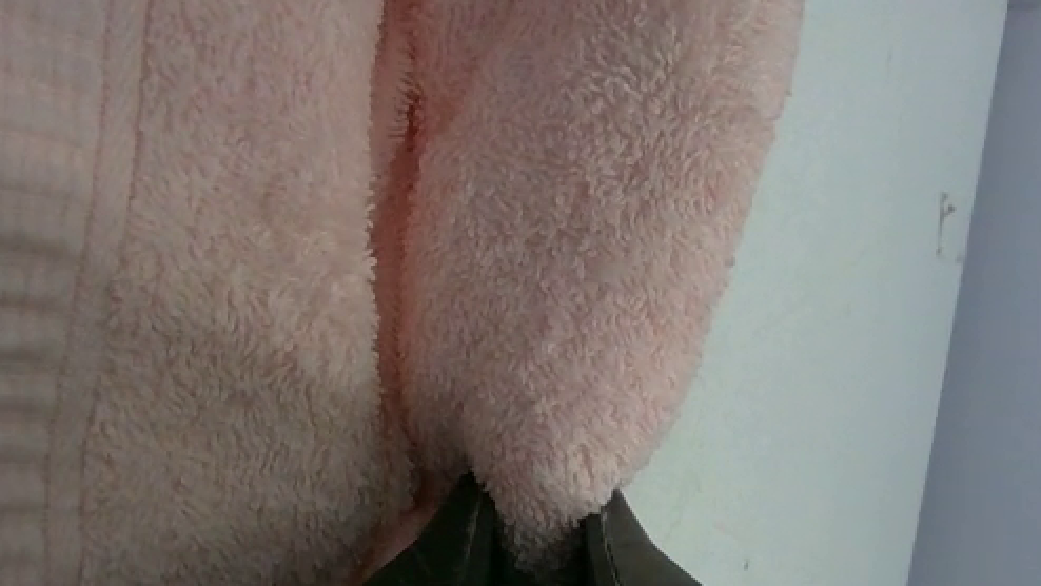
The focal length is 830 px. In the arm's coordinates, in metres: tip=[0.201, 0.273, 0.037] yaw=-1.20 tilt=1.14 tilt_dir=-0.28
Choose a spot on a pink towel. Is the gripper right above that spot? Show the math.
Pink towel: pixel (293, 203)
Where the gripper would land: (456, 484)
Gap right in the image: about -0.045 m
Gap up in the image: about 0.047 m
Image right, in the arm's axes = (cos(yaw), sin(yaw)) = (cos(-1.20), sin(-1.20)) = (0.362, -0.932)
Image up, in the arm's axes = (-sin(yaw), cos(yaw)) = (0.932, 0.362)
Move = gap right * image right + gap up * image up = -0.045 * (0.362, -0.932) + 0.047 * (0.932, 0.362) = (0.028, 0.059) m
Goal = tip + move = (0.201, 0.273) + (0.028, 0.059) = (0.229, 0.332) m
Distance to move = sqrt(0.028^2 + 0.059^2) = 0.065 m
Lined up (within 0.02 m)? 0.065 >= 0.02, so no
